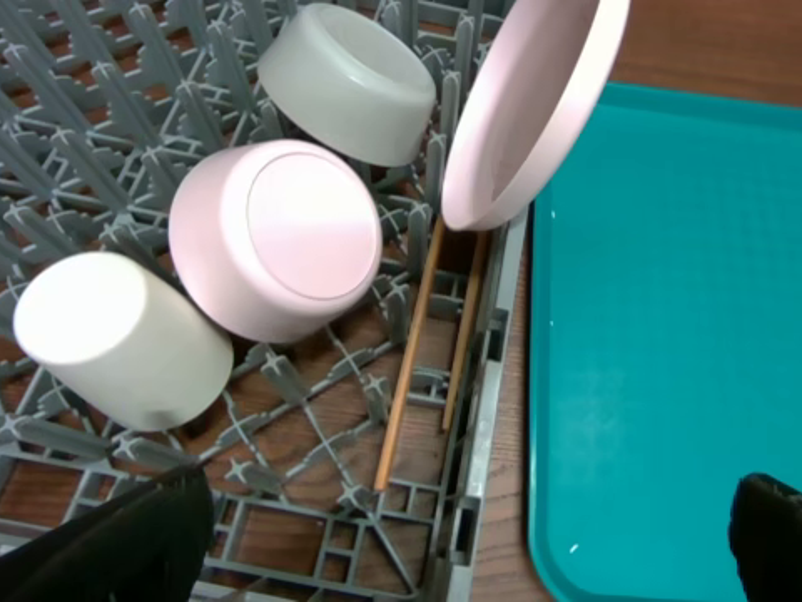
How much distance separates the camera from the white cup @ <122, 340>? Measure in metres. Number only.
0.240
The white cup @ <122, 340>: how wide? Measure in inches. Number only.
2.5
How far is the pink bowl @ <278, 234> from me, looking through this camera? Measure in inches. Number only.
10.9
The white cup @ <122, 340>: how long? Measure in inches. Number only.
4.1
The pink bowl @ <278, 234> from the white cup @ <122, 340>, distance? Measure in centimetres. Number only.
8.5
